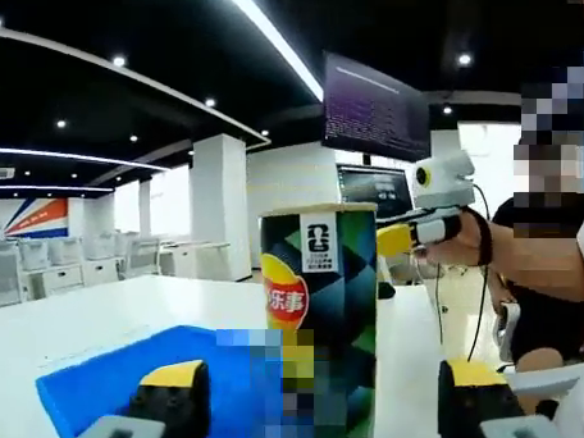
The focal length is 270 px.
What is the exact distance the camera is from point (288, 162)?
17.168 feet

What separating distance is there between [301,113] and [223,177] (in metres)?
1.663

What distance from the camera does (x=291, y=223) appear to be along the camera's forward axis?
0.408 feet

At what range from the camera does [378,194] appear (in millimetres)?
1021

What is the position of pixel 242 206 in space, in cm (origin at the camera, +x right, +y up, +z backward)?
(-89.0, 22.3, -481.3)

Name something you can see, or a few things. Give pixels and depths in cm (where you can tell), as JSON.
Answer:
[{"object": "chip can", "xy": [316, 347], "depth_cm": 12.0}, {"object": "blue box", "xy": [109, 388]}, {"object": "hanging screen", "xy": [370, 118], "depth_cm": 92.4}, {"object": "white table", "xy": [19, 334]}]

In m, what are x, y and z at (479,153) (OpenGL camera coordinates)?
(3.194, 1.215, -3.751)

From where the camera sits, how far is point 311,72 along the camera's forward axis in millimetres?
2630

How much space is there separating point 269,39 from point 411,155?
1.778 metres

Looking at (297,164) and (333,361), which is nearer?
(333,361)

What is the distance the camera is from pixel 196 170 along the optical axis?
4.661 meters

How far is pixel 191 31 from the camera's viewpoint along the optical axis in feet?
6.942

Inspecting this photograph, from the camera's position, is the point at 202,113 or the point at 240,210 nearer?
the point at 202,113

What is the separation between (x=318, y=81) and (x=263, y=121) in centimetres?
182.0

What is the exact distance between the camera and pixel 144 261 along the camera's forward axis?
249.4 centimetres

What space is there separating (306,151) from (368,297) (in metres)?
5.180

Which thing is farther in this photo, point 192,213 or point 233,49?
point 192,213

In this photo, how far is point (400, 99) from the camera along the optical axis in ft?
3.254
